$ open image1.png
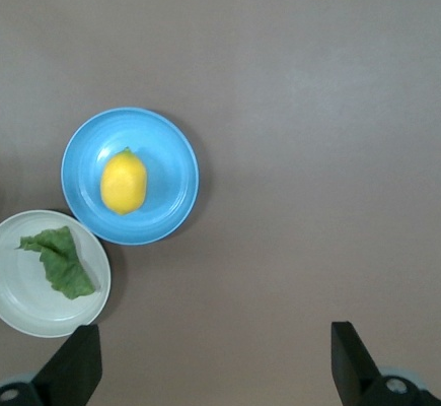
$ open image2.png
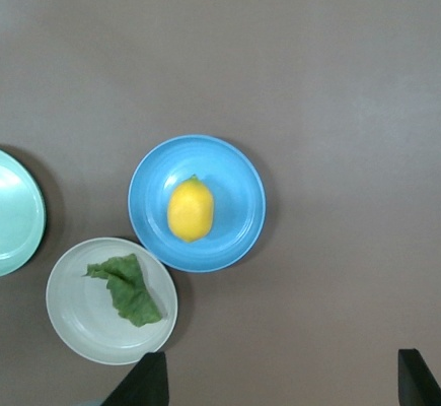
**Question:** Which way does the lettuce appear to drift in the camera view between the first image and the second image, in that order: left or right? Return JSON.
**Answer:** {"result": "right"}

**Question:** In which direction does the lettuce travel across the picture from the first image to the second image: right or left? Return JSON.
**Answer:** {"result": "right"}

